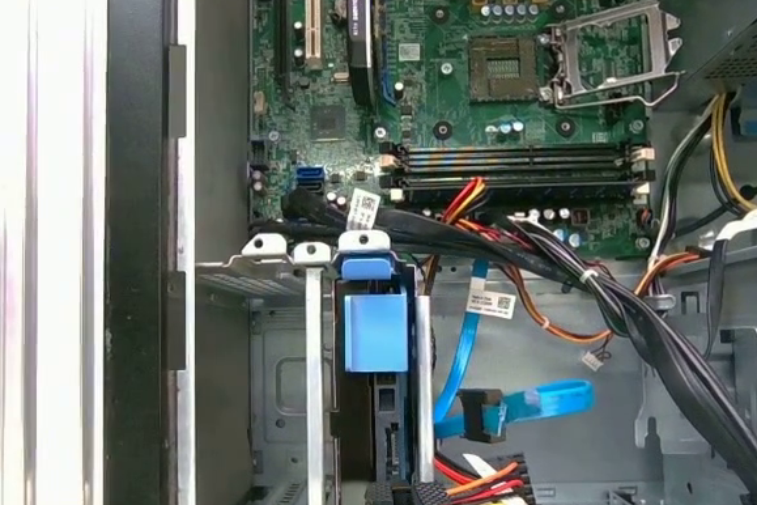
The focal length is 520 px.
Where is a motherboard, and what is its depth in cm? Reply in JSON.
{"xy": [403, 93], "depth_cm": 32.2}
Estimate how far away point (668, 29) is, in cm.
29.1
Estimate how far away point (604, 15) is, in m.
0.312
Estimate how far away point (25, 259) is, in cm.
34.5
